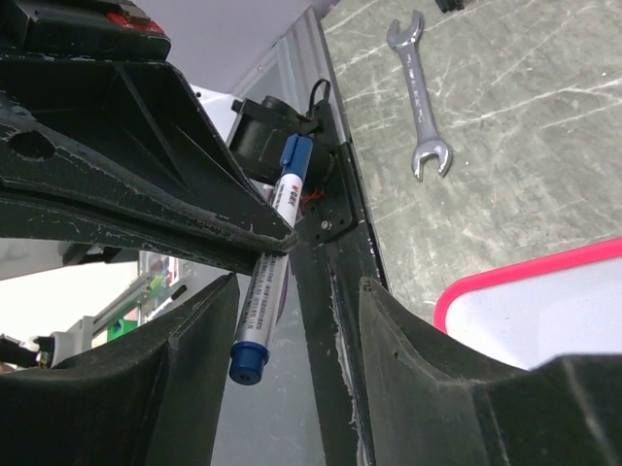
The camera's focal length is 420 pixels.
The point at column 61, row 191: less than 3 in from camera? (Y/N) N
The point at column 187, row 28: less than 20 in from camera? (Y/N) N
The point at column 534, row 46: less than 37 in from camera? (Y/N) Y
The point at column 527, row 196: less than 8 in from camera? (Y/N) N
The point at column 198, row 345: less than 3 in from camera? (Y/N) N
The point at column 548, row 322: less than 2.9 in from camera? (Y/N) N
